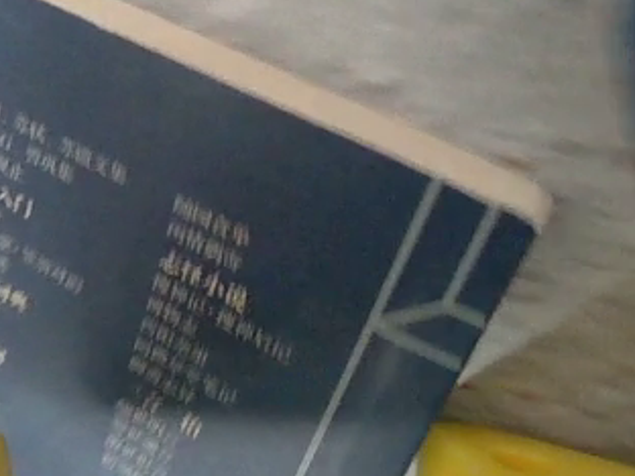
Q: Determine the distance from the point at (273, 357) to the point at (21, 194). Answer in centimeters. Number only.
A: 3.6
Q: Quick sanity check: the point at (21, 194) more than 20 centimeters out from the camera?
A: No
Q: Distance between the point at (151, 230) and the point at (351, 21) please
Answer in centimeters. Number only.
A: 3.2
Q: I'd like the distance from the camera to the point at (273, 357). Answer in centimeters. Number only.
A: 9.2
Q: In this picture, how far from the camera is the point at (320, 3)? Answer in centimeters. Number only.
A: 7.8
